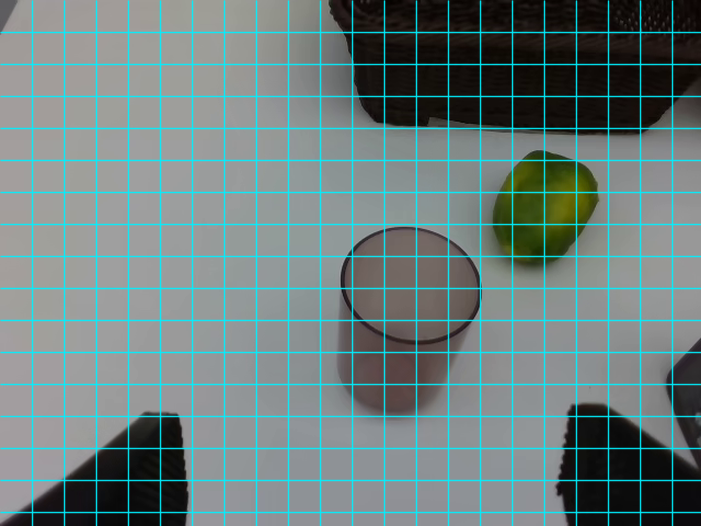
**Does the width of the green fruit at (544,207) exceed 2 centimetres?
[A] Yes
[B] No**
A

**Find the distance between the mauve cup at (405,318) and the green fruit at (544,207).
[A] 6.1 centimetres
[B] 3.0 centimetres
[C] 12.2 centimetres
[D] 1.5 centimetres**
C

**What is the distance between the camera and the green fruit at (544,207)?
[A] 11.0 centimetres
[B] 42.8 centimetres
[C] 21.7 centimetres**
B

